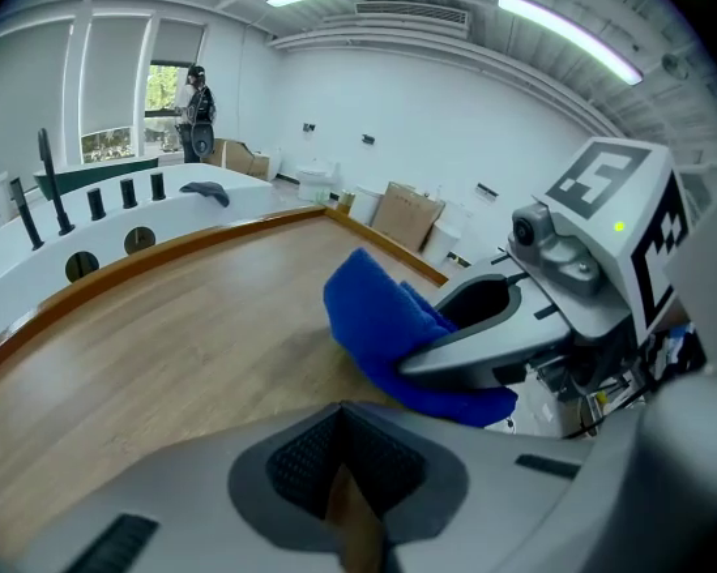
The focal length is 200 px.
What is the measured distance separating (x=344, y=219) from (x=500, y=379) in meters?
0.286

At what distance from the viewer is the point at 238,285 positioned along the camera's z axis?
0.145 meters

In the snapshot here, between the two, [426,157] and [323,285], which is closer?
[323,285]

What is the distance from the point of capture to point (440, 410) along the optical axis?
0.368ft

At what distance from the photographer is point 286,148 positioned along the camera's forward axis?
121.87 inches

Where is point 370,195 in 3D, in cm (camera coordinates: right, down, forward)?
(14.1, -102.6, 214.3)

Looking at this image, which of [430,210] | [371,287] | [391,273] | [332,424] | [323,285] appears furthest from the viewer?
[430,210]

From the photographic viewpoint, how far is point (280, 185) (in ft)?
9.623

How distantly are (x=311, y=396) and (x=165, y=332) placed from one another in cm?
10.6

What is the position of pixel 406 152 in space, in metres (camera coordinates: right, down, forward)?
(0.698, -1.888, 2.513)

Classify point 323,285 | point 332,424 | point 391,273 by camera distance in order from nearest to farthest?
1. point 332,424
2. point 323,285
3. point 391,273

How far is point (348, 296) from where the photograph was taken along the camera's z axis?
4.42 inches

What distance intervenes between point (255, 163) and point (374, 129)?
1759 millimetres

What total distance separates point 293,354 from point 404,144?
10.496ft

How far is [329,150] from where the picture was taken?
113.25 inches

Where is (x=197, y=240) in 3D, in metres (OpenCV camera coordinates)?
(-0.148, -0.046, 0.150)

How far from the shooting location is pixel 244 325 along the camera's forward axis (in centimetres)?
12.2

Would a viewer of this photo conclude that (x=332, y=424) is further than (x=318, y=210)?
No

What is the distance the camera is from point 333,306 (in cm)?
11.4

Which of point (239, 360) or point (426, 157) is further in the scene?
point (426, 157)

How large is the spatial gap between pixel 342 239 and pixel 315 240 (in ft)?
0.148

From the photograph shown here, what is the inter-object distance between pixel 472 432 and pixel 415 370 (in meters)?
0.053

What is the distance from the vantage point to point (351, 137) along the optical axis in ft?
8.793
